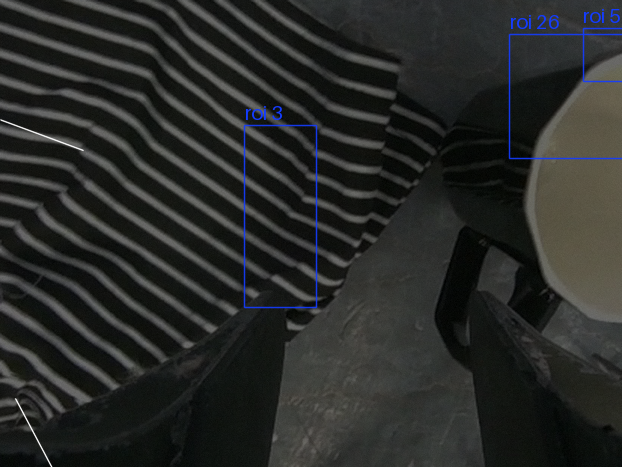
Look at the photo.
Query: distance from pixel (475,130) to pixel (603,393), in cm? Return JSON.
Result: {"result_cm": 14.4}
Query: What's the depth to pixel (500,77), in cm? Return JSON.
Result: {"result_cm": 26.2}
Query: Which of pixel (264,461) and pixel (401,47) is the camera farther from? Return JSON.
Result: {"result": "pixel (401,47)"}
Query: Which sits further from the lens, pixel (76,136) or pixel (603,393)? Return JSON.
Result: {"result": "pixel (76,136)"}
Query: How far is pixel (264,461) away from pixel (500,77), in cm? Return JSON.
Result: {"result_cm": 20.7}
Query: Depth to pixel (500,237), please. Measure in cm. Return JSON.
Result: {"result_cm": 18.9}
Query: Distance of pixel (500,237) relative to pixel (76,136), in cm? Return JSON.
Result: {"result_cm": 16.5}
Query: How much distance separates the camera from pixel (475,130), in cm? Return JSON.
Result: {"result_cm": 21.0}
